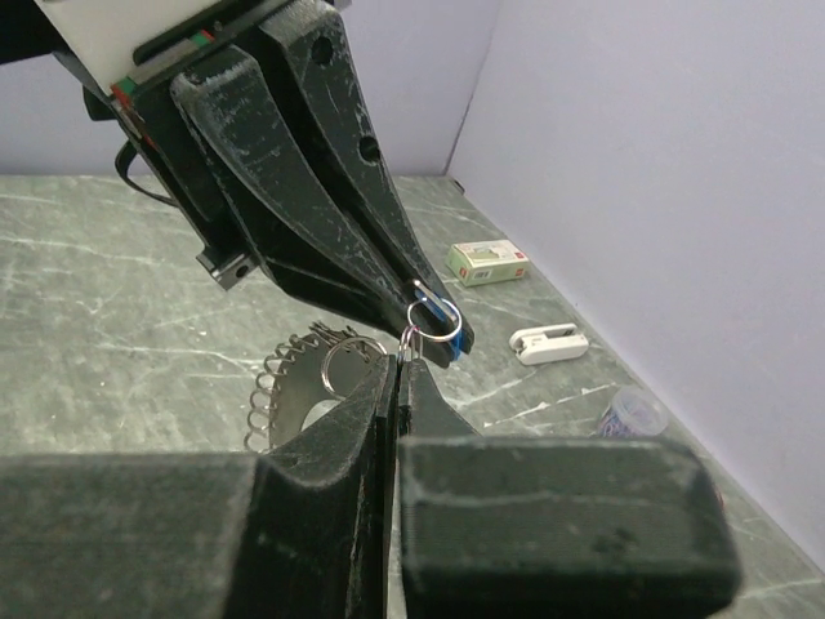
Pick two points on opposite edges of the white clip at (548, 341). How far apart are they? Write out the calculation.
True size ~ 4.4 cm
Edge pixels: (546, 327), (551, 361)
Size in pixels = sqrt((551 - 546)**2 + (361 - 327)**2) = 34 px
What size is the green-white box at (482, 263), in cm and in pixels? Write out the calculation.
True size ~ 11.9 cm
Edge pixels: (449, 266), (527, 259)
Size in pixels = sqrt((527 - 449)**2 + (266 - 259)**2) = 78 px
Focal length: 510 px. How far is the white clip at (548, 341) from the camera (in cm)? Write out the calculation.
Depth = focal length * true size / size in pixels = 510 * 4.4 / 34 = 66.0 cm
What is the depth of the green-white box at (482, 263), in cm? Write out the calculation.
Depth = focal length * true size / size in pixels = 510 * 11.9 / 78 = 77.8 cm
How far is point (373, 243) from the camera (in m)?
0.176
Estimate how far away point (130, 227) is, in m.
0.607
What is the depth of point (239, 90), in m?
0.133
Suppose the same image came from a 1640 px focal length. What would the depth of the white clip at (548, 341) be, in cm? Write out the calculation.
Depth = focal length * true size / size in pixels = 1640 * 4.4 / 34 = 212.2 cm
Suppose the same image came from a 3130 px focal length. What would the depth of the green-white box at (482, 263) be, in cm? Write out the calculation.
Depth = focal length * true size / size in pixels = 3130 * 11.9 / 78 = 477.5 cm
